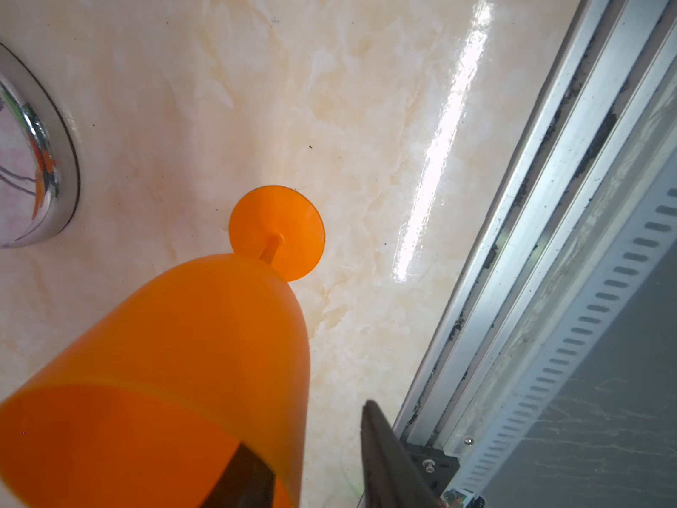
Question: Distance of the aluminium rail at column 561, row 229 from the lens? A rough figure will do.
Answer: 22cm

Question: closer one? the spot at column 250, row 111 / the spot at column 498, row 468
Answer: the spot at column 250, row 111

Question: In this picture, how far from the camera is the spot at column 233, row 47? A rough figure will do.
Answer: 17cm

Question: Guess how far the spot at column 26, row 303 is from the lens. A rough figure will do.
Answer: 25cm

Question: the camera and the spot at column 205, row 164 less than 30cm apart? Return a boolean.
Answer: true

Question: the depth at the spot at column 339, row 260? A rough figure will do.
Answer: 23cm

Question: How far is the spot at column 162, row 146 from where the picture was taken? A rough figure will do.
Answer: 19cm

